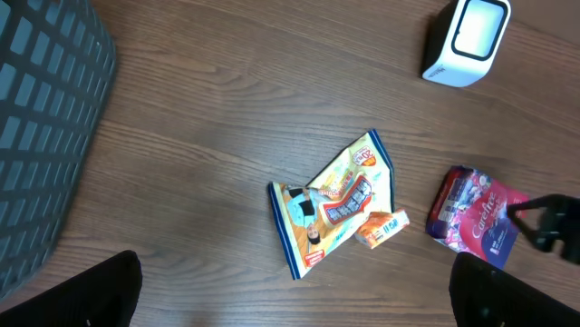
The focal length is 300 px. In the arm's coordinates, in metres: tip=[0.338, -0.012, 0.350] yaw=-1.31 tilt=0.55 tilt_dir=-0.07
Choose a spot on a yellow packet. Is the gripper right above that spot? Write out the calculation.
Yellow packet: pixel (323, 210)
Spot straight below the gripper: (244, 199)
Gap right in the picture ≈ 0.109 m
Gap up in the picture ≈ -0.013 m
Picture right, in the arm's axes = (cos(yaw), sin(yaw)) = (cos(-1.31), sin(-1.31)) = (0.258, -0.966)
Picture up, in the arm's axes = (-sin(yaw), cos(yaw)) = (0.966, 0.258)
Move = gap right · picture right + gap up · picture up = 0.109 · (0.258, -0.966) + (-0.013) · (0.966, 0.258) = (0.016, -0.109) m
Target = tip + move = (0.338, -0.012) + (0.016, -0.109) = (0.354, -0.121) m
Length of the move = √(0.016² + (-0.109)²) = 0.110 m
Lined up (within 0.02 m)? 0.110 ≥ 0.02, so no
